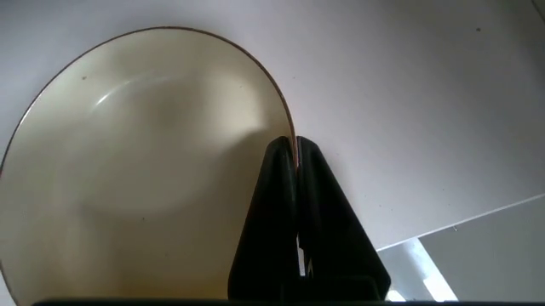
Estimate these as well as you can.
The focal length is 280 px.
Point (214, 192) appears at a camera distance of 15.3 centimeters.
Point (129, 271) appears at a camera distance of 14.7 centimeters.
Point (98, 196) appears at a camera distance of 15.8 centimeters.
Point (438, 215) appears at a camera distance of 14.0 centimeters.
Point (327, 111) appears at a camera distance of 15.0 centimeters.
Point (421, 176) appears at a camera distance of 14.3 centimeters.
